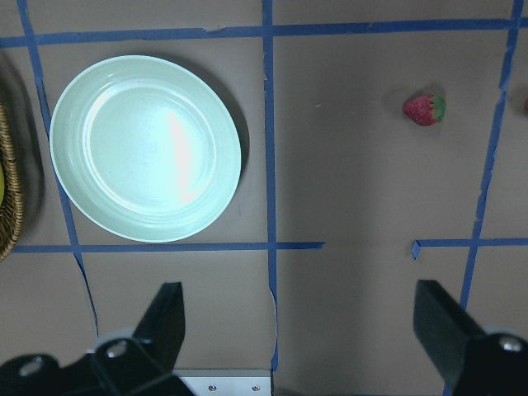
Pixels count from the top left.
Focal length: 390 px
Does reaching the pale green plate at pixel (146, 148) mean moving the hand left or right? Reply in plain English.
That's left.

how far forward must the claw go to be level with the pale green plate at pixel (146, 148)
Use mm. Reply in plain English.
It's 267 millimetres.

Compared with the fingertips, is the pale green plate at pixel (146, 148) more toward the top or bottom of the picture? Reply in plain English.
The pale green plate at pixel (146, 148) is nearer the top of the picture than the fingertips.

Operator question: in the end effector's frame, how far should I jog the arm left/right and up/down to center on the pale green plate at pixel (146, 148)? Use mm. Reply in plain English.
It's 152 millimetres to the left and 36 millimetres up in the gripper's frame.

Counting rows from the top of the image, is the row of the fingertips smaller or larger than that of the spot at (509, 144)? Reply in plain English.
The row number is larger for the fingertips.

